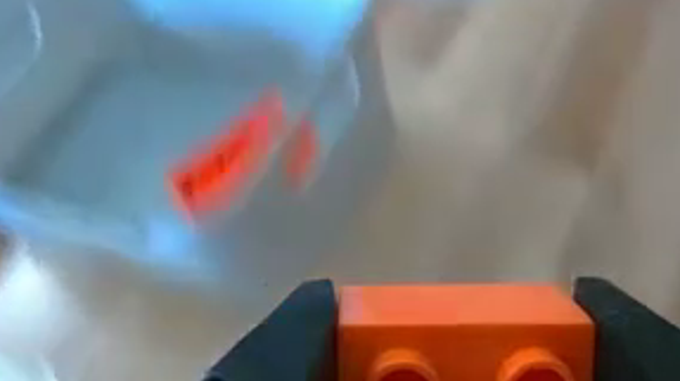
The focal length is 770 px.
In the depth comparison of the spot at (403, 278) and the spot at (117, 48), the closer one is the spot at (403, 278).
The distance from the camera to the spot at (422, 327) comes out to eighty-nine millimetres.
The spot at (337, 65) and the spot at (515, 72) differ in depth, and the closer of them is the spot at (337, 65).
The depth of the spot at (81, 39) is four hundred seventeen millimetres.
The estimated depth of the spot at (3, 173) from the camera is three hundred ninety-five millimetres.
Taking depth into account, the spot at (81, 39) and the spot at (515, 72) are two hundred twenty-nine millimetres apart.
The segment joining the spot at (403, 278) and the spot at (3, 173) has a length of two hundred seventeen millimetres.
